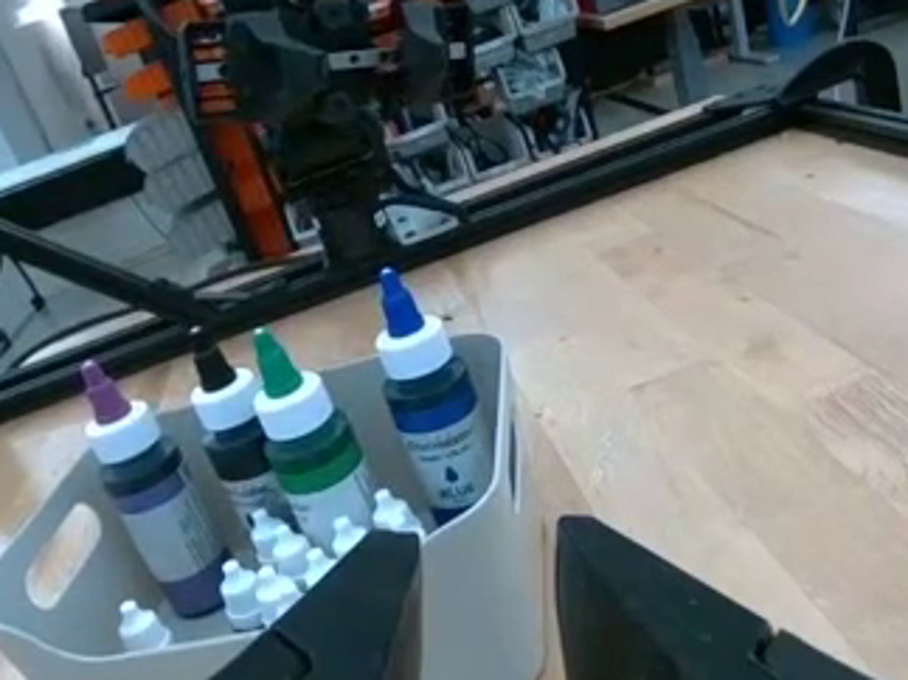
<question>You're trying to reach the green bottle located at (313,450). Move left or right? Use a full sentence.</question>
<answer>The side of the gripper that the green bottle located at (313,450) is on is the left.</answer>
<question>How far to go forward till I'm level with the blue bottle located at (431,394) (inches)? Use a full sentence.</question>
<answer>In the pointing direction, the distance still to close between the jaws and the blue bottle located at (431,394) is 8.6 in.</answer>
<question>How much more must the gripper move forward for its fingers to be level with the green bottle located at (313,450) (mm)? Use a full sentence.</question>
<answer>The remaining forward travel before the fingers are even with the green bottle located at (313,450) is 208 mm.</answer>
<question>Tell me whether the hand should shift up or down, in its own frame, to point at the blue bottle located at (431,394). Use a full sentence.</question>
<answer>In the gripper's own frame, pointing straight at the blue bottle located at (431,394) requires the gripper to move down.</answer>
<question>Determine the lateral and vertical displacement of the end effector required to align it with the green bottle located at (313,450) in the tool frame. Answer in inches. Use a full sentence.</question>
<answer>To center the green bottle located at (313,450) on the tool axis, the gripper moves 1.7 in left and 3.2 in down.</answer>
